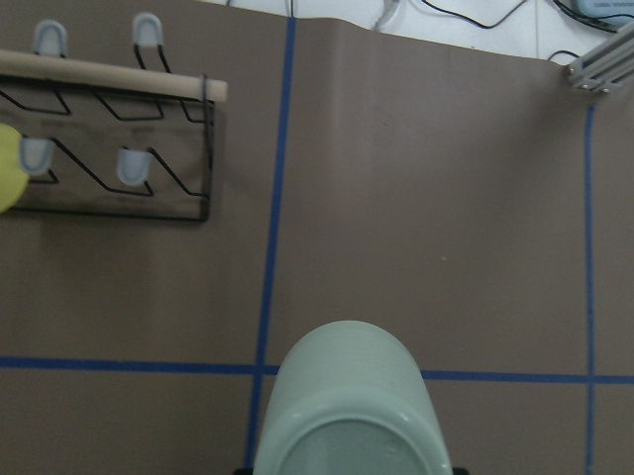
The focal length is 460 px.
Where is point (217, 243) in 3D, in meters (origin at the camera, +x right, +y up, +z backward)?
(-0.103, -0.005, -0.477)

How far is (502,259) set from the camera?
546 mm

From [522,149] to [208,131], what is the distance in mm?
379

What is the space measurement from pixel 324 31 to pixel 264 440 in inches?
19.31

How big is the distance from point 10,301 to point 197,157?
22.3 cm

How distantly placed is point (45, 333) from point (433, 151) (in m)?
0.452

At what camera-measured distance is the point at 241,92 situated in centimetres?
50.3

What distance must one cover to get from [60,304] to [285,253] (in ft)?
0.730

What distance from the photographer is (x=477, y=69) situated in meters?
0.571

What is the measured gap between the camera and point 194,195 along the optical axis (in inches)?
18.59

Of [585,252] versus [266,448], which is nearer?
[266,448]

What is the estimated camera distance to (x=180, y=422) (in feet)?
1.470

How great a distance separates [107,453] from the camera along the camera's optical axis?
0.431m

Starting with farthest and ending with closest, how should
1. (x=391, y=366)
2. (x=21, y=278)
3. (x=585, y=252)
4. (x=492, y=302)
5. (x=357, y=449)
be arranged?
(x=585, y=252) > (x=492, y=302) > (x=21, y=278) > (x=391, y=366) > (x=357, y=449)

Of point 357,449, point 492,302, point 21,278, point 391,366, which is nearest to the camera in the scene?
point 357,449

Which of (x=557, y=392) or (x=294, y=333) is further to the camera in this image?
(x=557, y=392)

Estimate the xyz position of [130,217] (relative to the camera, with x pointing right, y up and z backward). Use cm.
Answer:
(-18.6, 2.2, -45.9)

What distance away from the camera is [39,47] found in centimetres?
31.1

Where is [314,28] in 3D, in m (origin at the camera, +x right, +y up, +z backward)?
(-0.003, 0.244, -0.531)

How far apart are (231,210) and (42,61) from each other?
22.6 cm

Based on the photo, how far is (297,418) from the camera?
0.142 metres

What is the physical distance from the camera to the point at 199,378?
1.499 feet

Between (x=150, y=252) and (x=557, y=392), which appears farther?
(x=557, y=392)
